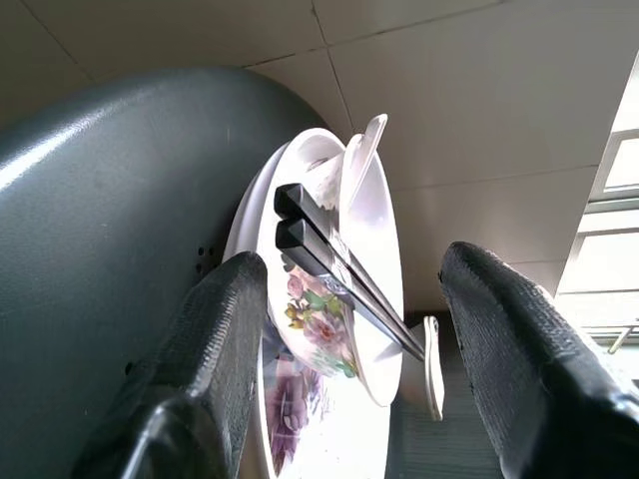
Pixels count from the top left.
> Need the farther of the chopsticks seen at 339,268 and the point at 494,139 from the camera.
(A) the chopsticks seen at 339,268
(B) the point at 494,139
B
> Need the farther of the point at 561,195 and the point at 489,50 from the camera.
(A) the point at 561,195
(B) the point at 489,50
A
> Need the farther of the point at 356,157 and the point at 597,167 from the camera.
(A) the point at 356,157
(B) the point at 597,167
B
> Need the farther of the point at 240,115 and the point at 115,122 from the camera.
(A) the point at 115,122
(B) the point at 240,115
B
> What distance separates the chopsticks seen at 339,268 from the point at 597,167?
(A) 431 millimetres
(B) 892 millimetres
A
